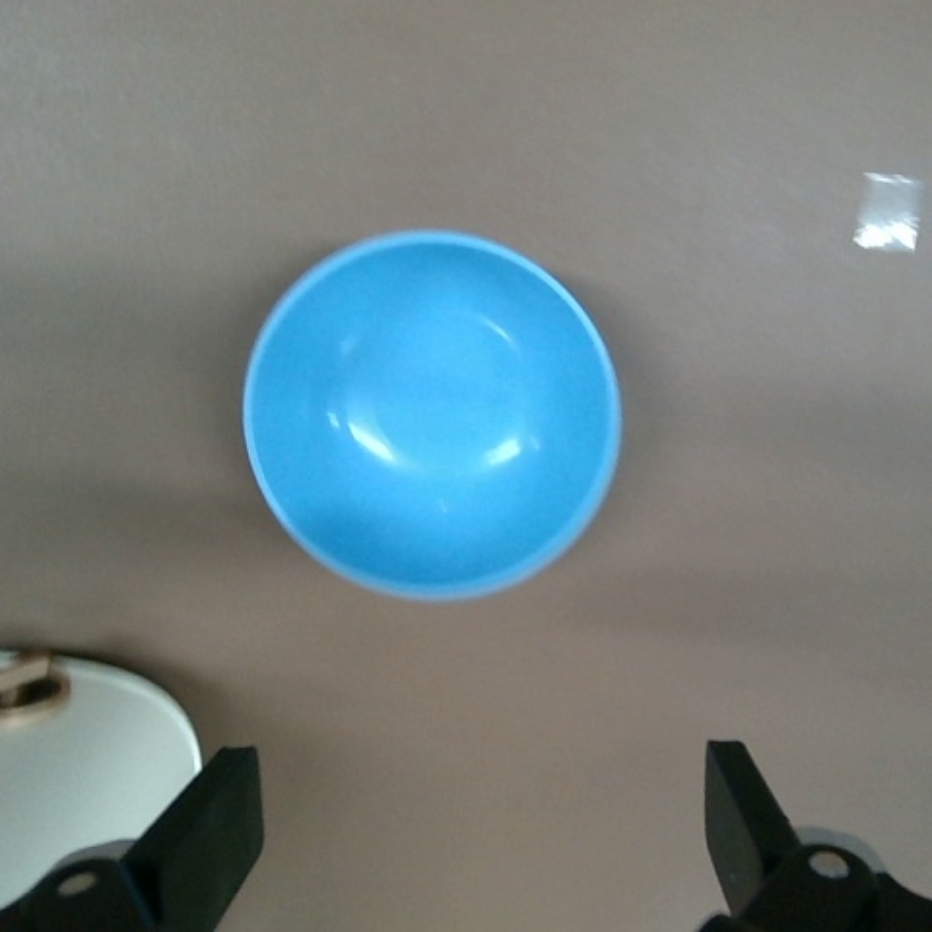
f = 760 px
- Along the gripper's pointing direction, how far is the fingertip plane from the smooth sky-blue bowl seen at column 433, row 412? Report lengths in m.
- 0.158 m
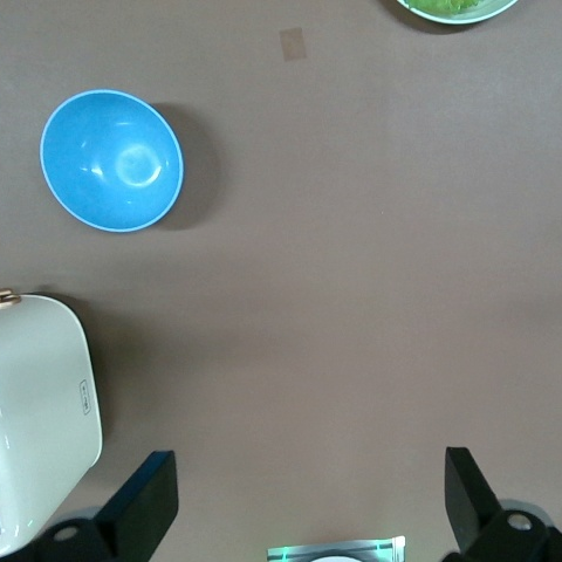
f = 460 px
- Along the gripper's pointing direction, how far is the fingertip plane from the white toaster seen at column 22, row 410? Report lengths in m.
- 0.252 m
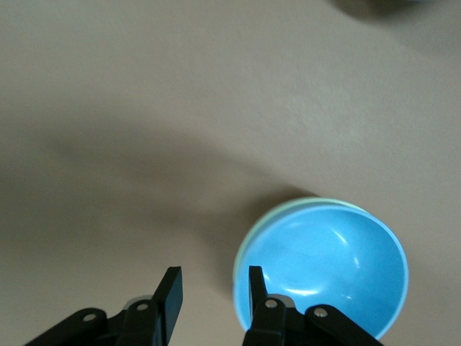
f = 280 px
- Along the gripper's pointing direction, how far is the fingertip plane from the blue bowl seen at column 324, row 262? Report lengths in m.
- 0.095 m
